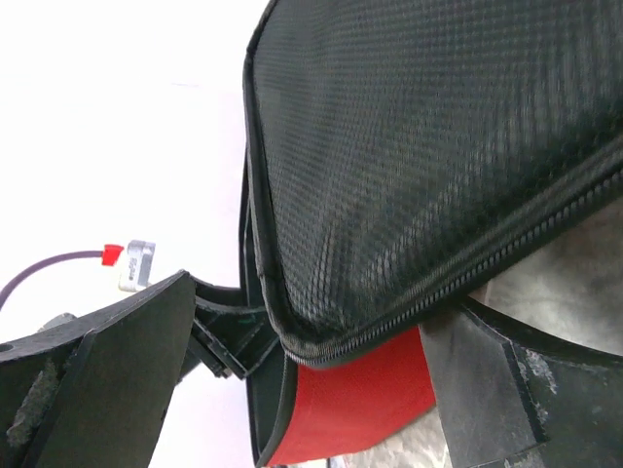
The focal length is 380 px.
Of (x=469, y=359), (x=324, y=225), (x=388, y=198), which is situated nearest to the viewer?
(x=469, y=359)

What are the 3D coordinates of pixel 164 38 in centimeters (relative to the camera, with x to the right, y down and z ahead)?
(-28.3, -35.5, 69.4)

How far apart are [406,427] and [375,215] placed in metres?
0.179

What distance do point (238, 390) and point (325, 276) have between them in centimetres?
61.0

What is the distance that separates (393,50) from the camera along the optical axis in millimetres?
139

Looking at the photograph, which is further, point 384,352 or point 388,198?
point 384,352

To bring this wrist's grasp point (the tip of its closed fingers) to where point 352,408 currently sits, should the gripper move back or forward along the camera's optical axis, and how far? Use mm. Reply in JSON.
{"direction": "forward", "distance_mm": 55}

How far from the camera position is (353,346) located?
13.0 centimetres

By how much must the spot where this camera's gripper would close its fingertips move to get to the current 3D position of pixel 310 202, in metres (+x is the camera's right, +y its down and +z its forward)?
(0.001, -0.031, 0.016)

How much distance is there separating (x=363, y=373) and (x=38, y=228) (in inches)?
32.51

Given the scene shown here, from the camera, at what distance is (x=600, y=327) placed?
0.123 meters

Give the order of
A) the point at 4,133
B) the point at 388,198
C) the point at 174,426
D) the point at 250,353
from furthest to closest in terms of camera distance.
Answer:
1. the point at 4,133
2. the point at 174,426
3. the point at 250,353
4. the point at 388,198

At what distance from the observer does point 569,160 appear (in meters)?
0.080

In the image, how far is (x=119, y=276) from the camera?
333mm

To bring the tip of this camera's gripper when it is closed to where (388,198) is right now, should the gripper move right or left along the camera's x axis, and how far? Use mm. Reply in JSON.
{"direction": "right", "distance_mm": 28}

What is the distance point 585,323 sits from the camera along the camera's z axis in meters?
0.128

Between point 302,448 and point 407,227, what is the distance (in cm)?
18.4

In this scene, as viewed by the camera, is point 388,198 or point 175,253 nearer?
point 388,198

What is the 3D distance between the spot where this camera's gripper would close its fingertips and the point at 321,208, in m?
0.030

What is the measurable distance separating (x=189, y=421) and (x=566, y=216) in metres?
0.708

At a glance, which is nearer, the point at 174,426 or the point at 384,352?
the point at 384,352

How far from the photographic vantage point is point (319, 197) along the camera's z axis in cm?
15.9

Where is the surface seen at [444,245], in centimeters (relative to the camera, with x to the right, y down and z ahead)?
(3.4, 0.3, 10.3)

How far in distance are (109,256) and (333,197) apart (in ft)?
0.978

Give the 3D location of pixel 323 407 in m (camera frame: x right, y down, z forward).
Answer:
(0.002, 0.090, 0.196)

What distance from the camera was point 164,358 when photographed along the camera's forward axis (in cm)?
11.8

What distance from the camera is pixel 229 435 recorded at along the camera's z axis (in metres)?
0.663
